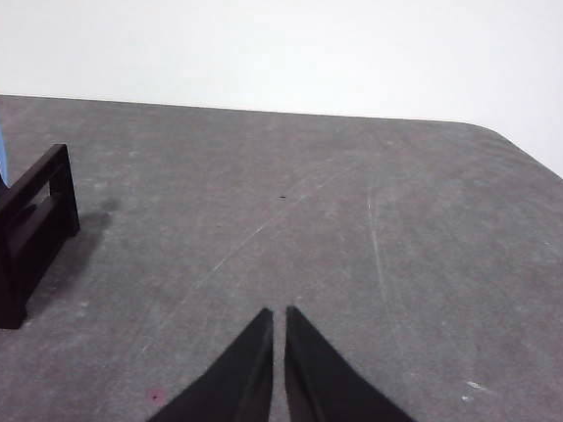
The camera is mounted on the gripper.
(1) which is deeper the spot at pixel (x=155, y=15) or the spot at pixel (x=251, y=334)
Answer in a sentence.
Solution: The more distant is the spot at pixel (x=155, y=15).
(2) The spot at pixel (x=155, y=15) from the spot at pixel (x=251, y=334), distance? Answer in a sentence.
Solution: My estimate is 25.5 inches.
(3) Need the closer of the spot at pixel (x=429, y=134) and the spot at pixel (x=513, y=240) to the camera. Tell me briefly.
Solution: Looks like the spot at pixel (x=513, y=240).
